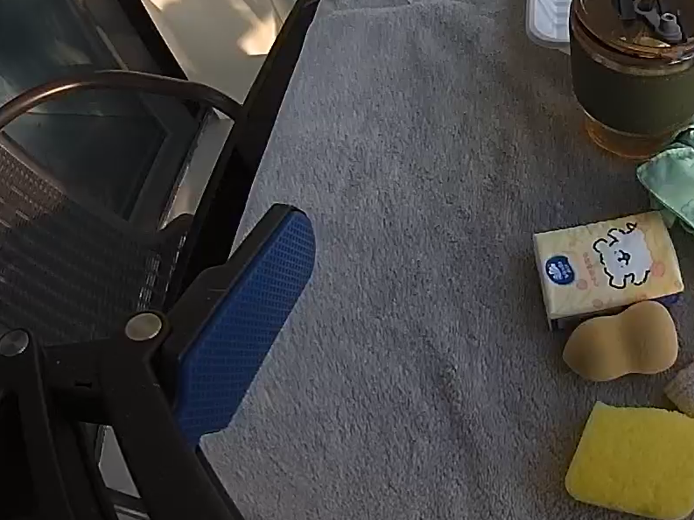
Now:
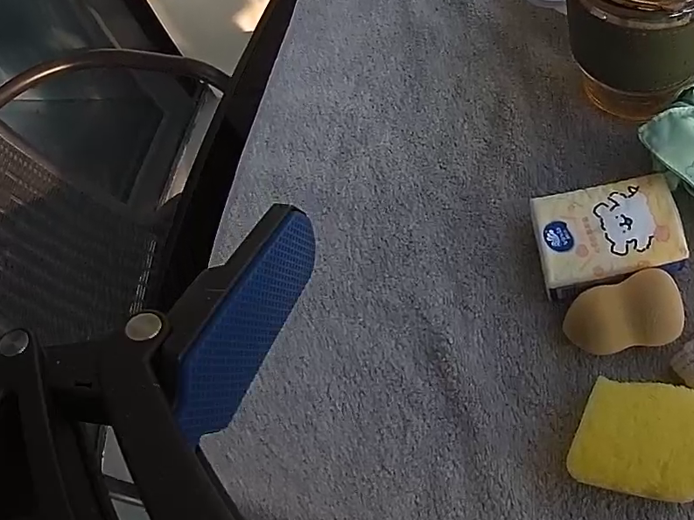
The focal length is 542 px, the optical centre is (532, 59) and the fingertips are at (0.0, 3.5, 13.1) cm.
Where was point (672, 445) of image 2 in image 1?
[665, 467]
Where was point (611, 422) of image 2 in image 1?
[607, 444]
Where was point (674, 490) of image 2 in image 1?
[666, 509]
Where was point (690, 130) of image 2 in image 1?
[686, 170]
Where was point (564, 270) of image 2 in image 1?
[564, 302]
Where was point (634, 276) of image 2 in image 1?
[631, 308]
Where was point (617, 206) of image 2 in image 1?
[616, 241]
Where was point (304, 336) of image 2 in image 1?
[314, 361]
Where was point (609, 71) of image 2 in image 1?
[609, 113]
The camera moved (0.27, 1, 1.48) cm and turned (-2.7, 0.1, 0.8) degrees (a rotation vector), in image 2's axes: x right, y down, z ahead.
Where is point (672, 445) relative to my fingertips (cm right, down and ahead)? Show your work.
Same point in image 1: (665, 467)
Lens distortion: too large to triangulate
Depth by eye ≈ 18.9 cm
Right of the camera ≈ 6.2 cm
Down from the camera ≈ 17.1 cm
From the fingertips = (right, down, depth) - fingertips = (6.2, 17.1, 18.9) - (0.0, 3.5, 13.1) = (6.2, 13.6, 5.8) cm
Between the fingers? no
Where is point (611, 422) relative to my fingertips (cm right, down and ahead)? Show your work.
Same point in image 1: (607, 444)
Lens distortion: too large to triangulate
Depth by eye ≈ 20.0 cm
Right of the camera ≈ 3.5 cm
Down from the camera ≈ 16.2 cm
From the fingertips = (right, down, depth) - fingertips = (3.5, 16.2, 20.0) - (0.0, 3.5, 13.1) = (3.5, 12.7, 6.9) cm
Between the fingers? no
